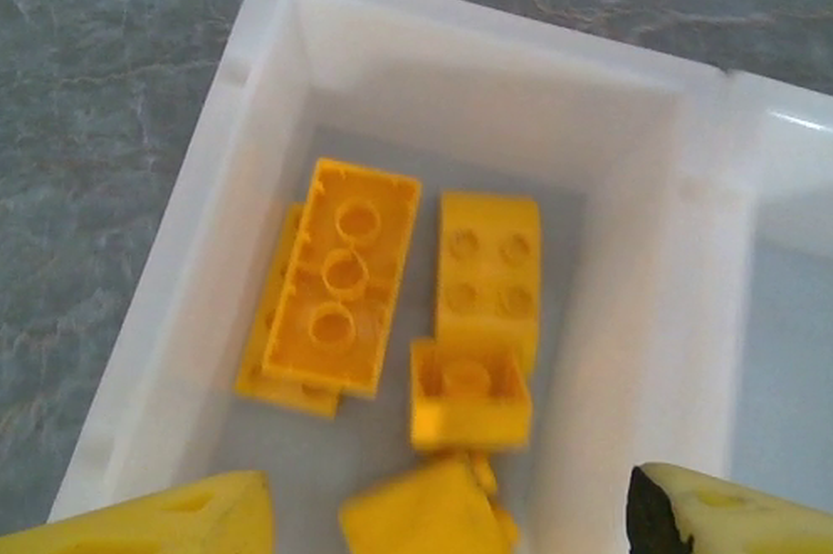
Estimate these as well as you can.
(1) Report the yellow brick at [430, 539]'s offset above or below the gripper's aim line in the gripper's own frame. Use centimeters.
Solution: 7.1 cm down.
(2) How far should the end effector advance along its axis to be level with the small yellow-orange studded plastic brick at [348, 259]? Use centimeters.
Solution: Approx. 10.6 cm.
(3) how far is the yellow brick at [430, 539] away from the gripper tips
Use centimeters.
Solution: approx 9.0 cm
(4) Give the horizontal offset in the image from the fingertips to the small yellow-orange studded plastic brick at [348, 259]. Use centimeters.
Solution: 2.8 cm to the left.
